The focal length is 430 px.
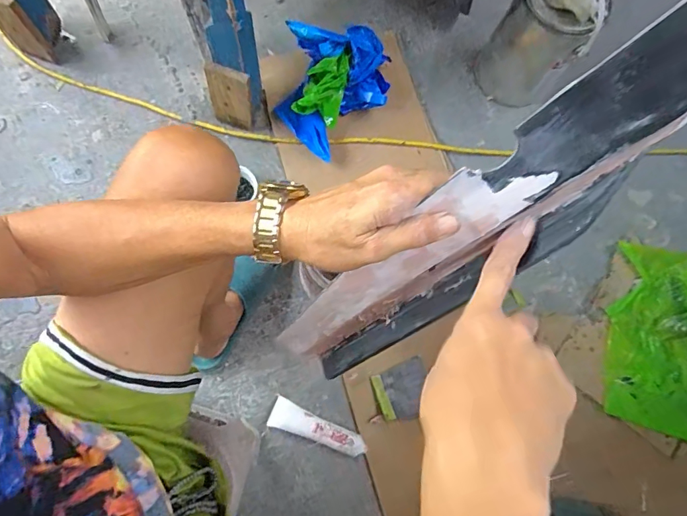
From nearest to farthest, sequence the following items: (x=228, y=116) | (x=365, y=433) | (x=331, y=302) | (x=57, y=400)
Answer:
(x=331, y=302) < (x=57, y=400) < (x=365, y=433) < (x=228, y=116)

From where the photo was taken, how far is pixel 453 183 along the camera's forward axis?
26.9 centimetres

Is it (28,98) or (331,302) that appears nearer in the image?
(331,302)

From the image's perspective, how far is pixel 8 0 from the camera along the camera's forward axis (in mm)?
742

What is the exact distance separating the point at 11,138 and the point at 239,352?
2.116 ft

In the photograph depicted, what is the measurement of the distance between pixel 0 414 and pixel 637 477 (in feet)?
3.000

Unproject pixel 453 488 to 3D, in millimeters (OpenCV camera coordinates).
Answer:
(51, 108, 207)

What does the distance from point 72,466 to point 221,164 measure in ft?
0.940

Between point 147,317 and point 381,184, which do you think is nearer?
point 381,184

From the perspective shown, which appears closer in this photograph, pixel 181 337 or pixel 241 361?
pixel 181 337

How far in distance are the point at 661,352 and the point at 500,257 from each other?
2.432 feet

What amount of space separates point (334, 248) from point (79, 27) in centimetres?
100.7

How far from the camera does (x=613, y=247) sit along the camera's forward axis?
89.0cm

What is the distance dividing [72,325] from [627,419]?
0.891m

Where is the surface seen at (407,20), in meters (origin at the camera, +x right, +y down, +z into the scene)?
(0.148, -0.557, 1.012)

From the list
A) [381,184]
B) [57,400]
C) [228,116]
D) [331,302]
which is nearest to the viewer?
[381,184]

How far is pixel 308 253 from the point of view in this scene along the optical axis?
293 mm

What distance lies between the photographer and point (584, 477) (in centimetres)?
77.9

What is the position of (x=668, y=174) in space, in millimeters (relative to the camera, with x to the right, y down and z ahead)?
(687, -179, 954)

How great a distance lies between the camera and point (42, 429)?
36.5 centimetres

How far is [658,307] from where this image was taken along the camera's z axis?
2.810 feet

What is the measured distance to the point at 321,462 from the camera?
73.3cm

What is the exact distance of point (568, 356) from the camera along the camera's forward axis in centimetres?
82.7
